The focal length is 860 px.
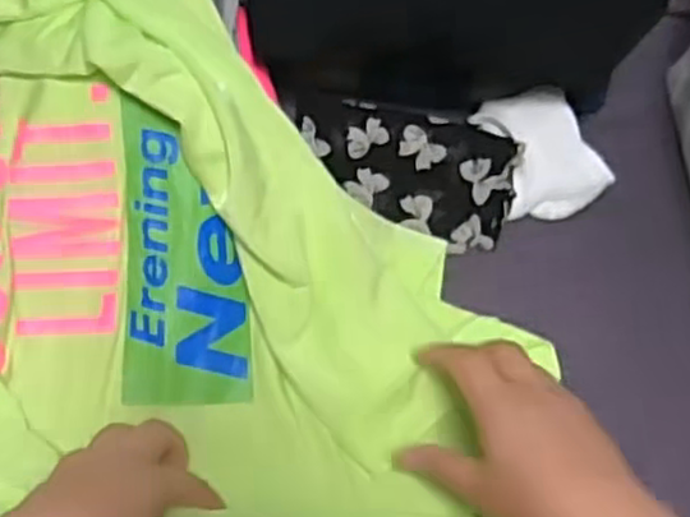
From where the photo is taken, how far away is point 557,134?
709mm

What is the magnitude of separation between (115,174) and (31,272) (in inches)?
3.47

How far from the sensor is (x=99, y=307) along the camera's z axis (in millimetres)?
570

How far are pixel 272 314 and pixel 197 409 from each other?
0.279 ft

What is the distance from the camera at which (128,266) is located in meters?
0.568

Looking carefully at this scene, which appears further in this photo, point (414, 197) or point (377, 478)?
point (414, 197)

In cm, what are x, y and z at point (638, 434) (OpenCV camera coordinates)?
(21.0, 13.0, 67.3)

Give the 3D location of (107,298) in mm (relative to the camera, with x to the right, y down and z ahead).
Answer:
(-162, 27, 571)

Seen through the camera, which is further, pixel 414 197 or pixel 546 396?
pixel 414 197

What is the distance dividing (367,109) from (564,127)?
0.495 feet

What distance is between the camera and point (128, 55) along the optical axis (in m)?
0.531

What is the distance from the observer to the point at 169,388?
1.854 ft

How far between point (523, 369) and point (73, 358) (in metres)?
0.289

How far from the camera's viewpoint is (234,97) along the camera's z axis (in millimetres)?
562

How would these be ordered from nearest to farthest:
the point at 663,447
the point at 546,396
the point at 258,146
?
the point at 546,396 < the point at 258,146 < the point at 663,447

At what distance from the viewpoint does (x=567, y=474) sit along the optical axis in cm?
47.3

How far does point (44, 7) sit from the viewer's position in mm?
554

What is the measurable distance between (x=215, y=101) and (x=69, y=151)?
109 millimetres

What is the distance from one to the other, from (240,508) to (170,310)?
0.450 ft

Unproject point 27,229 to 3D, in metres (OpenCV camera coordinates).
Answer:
(-0.213, -0.020, 0.555)

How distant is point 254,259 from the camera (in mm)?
571

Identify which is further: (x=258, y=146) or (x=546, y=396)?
(x=258, y=146)

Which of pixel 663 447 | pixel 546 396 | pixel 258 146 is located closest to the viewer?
pixel 546 396
